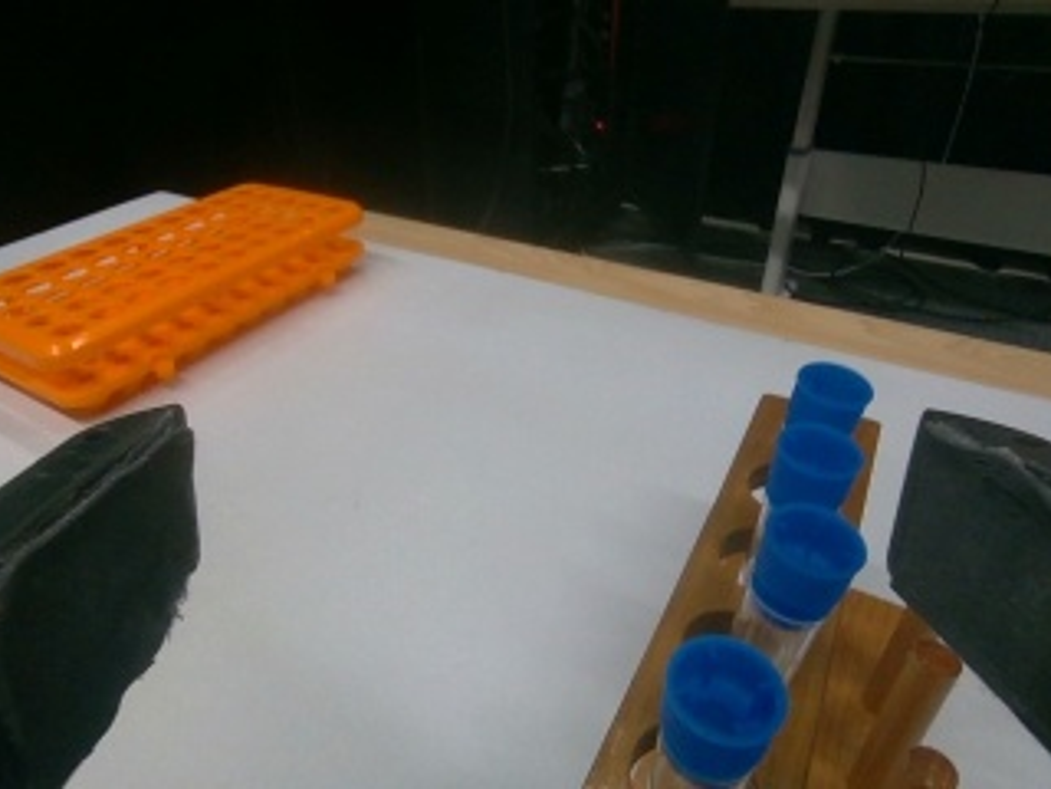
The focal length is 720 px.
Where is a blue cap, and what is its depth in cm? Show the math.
Pixel: (724, 685)
Endpoints: (665, 708), (786, 708)
Size in the image = 786 − 665 = 121 px
Actual size ≈ 1.6 cm
Distance from the camera = focal length × actual size / size in the image = 720 × 1.6 / 121 = 9.5 cm
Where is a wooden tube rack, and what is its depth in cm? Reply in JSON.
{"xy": [839, 711], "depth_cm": 21.2}
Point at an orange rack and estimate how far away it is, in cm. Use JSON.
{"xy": [83, 323], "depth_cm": 37.1}
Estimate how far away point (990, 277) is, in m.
1.823
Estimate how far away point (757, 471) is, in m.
0.196
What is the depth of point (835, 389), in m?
0.161
